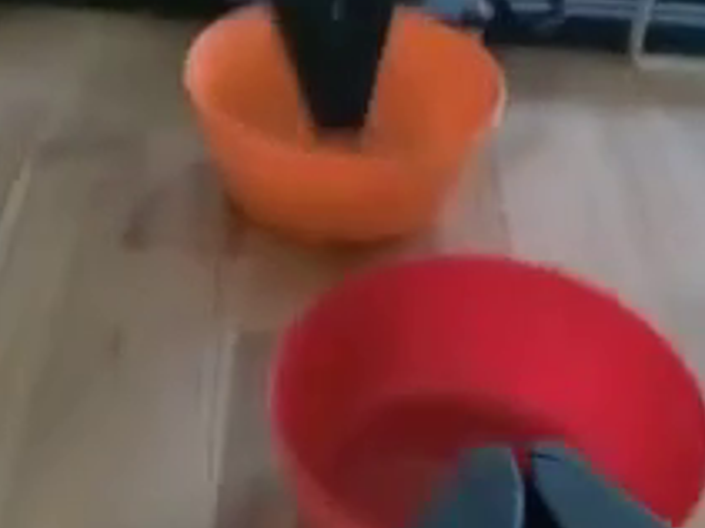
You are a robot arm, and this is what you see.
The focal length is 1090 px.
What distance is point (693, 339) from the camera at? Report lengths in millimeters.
The camera is 377 mm from point (693, 339).
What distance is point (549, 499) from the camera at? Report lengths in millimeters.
The camera is 89 mm from point (549, 499).
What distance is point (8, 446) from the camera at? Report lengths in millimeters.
The camera is 319 mm from point (8, 446).
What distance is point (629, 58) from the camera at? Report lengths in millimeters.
The camera is 539 mm from point (629, 58).
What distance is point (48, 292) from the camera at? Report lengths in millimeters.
The camera is 372 mm from point (48, 292).
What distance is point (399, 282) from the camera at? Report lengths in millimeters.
The camera is 320 mm from point (399, 282).
